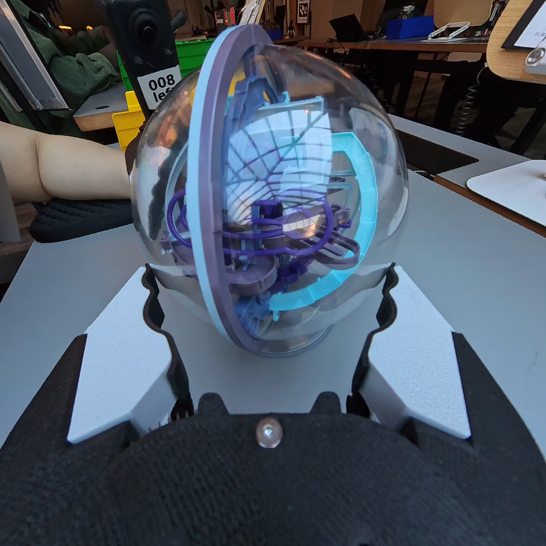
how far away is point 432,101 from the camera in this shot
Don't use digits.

two thousand nine hundred twenty-five millimetres

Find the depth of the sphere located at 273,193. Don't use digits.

eighty-seven millimetres

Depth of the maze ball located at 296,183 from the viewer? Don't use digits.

eighty-nine millimetres

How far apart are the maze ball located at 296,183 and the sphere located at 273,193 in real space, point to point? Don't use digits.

ten millimetres

